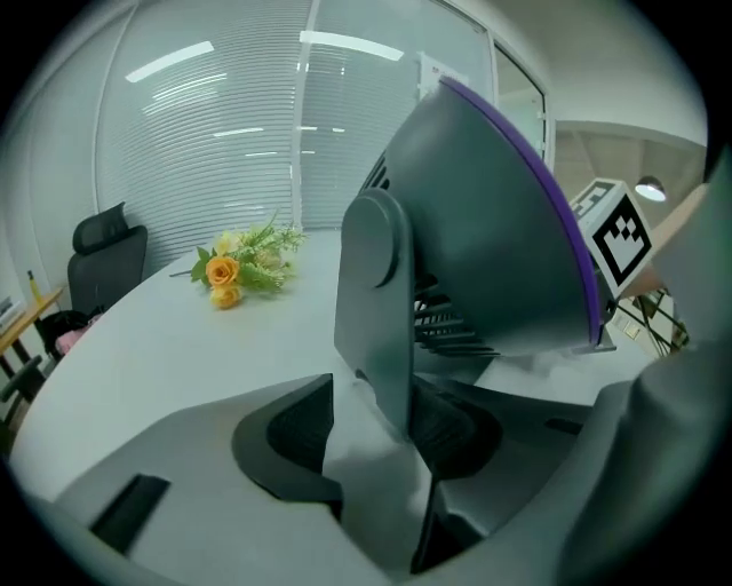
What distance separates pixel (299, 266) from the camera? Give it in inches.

13.2

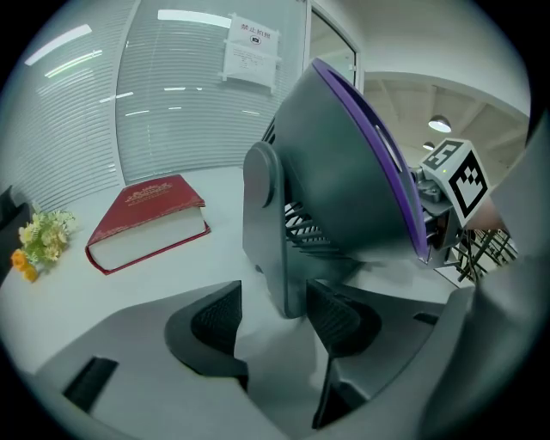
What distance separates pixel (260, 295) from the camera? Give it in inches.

4.5

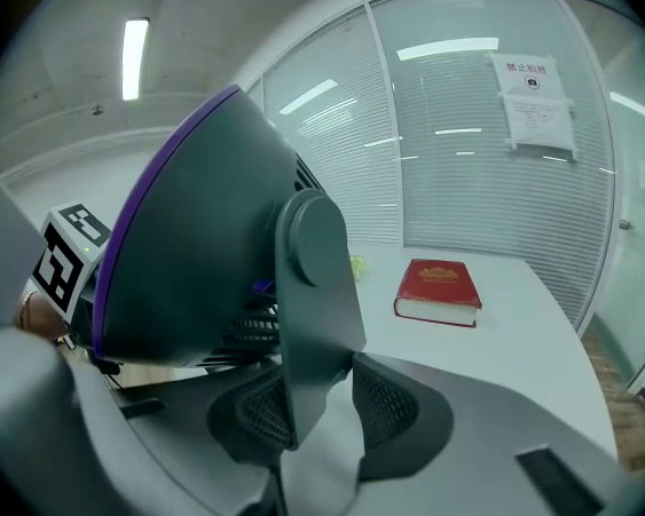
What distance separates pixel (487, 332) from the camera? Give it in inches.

9.3

